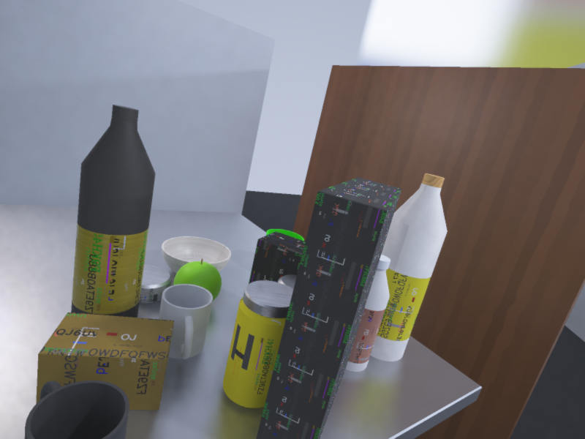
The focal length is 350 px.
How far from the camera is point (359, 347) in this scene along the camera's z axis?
53.0 centimetres

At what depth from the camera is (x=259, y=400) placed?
0.42 m

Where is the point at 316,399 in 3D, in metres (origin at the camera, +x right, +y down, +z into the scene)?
(0.023, 0.172, 0.337)

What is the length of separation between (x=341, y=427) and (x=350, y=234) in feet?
0.91

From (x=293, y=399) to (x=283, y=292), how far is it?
12.2 centimetres

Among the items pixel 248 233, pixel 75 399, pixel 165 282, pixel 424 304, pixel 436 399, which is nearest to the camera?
pixel 75 399

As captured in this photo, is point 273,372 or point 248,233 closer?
point 273,372

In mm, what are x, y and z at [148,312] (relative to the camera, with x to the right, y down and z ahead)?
(-232, 150, 567)

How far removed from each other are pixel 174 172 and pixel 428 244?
0.79m

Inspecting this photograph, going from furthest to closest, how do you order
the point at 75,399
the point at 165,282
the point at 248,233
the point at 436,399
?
the point at 248,233 > the point at 165,282 > the point at 436,399 > the point at 75,399

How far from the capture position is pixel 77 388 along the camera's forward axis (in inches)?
12.43

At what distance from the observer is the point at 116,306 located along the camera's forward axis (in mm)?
480

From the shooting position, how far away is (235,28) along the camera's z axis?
1.02 metres

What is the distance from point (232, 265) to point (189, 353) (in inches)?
14.69

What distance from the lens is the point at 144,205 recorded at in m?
0.46

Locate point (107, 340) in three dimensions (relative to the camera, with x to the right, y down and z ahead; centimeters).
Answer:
(-20.4, 13.3, 38.7)

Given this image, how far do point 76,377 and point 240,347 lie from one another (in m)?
0.17

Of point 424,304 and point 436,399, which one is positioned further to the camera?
point 424,304

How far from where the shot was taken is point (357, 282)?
303 millimetres

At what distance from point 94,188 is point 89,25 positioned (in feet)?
2.06

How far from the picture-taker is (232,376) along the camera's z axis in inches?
16.66

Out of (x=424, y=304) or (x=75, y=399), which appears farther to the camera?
(x=424, y=304)

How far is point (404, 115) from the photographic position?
103.4cm
